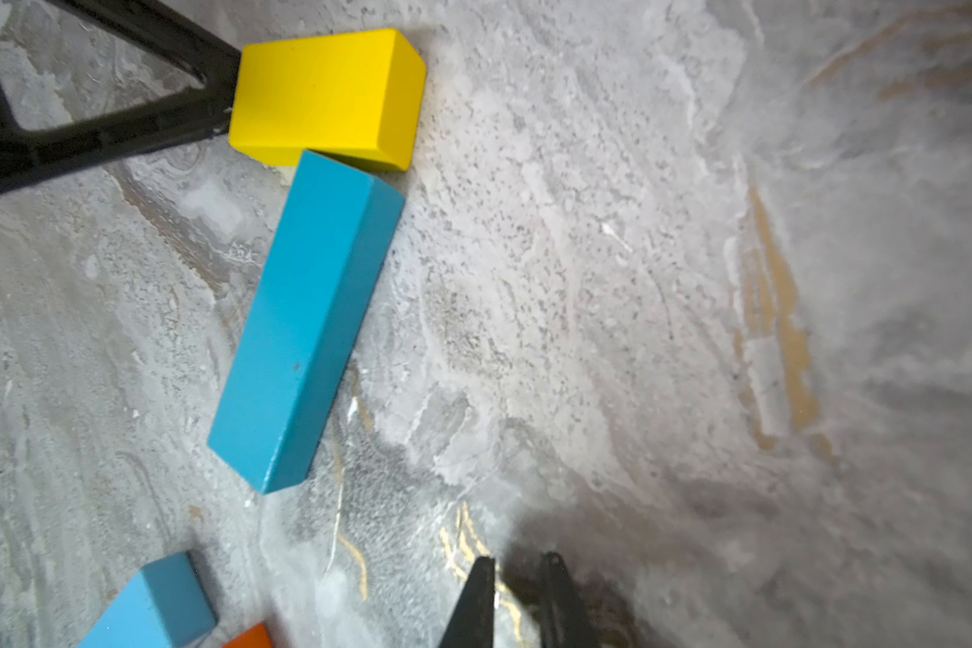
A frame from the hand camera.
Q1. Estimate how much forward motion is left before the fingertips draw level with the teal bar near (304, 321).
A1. It's 3.8 cm.

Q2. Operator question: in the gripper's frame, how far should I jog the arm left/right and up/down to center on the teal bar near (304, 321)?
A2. Shift 6.0 cm left and 4.6 cm up.

